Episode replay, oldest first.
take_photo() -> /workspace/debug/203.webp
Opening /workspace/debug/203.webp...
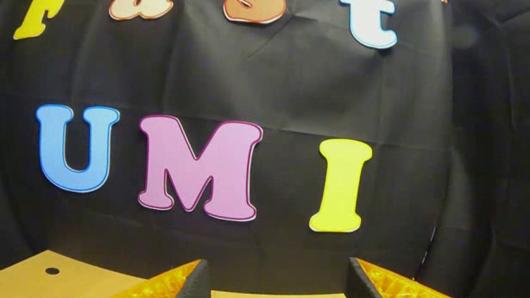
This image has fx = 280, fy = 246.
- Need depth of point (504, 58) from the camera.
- approximately 58.8 centimetres
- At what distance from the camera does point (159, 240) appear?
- approximately 78.3 centimetres
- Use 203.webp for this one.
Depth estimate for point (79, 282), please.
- approximately 66.0 centimetres
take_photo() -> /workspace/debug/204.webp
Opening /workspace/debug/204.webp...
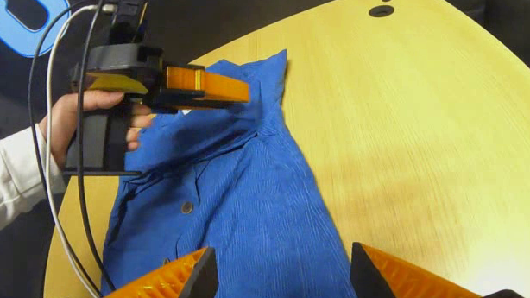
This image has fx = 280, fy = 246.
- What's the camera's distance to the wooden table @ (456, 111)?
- approximately 26.8 centimetres
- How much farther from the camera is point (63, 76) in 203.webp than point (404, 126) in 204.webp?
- 43.0 centimetres
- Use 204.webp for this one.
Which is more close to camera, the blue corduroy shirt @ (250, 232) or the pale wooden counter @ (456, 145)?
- the pale wooden counter
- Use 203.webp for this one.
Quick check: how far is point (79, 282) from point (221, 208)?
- approximately 59.0 centimetres
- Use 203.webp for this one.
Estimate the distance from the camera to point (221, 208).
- approximately 77.2 centimetres
